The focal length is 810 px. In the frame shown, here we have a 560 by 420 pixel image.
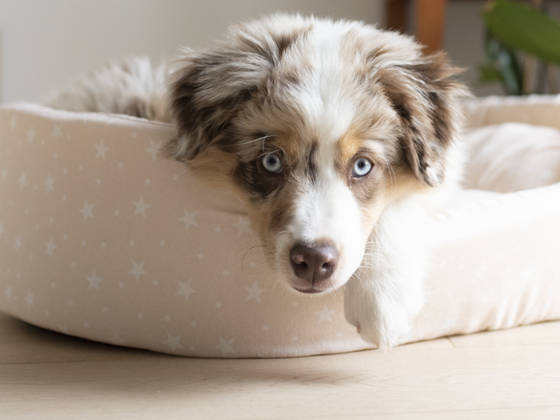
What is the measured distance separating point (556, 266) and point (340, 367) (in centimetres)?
62

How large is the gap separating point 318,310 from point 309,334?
0.19ft

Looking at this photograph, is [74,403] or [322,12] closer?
[74,403]

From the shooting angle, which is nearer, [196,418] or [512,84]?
[196,418]

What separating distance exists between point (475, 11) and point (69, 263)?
9.40 feet

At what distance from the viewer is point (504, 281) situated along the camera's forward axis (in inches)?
73.9

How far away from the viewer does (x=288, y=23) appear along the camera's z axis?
1.83 m

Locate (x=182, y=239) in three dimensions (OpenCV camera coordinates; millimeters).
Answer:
(-202, 61, 1696)

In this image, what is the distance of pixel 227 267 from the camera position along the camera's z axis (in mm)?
1685

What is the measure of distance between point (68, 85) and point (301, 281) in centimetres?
127

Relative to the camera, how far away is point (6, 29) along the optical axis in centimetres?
394

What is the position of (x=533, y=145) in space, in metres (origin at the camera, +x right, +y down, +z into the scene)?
(0.76, -0.19, 2.41)

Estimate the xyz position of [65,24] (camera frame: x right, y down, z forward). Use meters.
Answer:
(-1.05, -0.90, 3.93)

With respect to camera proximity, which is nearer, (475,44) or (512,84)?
(512,84)

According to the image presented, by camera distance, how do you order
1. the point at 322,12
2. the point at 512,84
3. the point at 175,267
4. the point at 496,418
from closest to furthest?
the point at 496,418, the point at 175,267, the point at 512,84, the point at 322,12

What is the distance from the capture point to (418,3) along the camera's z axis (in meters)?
3.23

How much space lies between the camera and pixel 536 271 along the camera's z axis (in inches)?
75.5

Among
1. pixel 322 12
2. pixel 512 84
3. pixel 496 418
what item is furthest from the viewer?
pixel 322 12

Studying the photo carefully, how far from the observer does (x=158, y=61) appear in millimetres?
3870

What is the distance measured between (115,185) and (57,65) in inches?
95.5

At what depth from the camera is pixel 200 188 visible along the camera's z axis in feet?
5.50

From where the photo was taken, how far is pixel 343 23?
1.89 metres

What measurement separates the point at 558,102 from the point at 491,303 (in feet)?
3.35
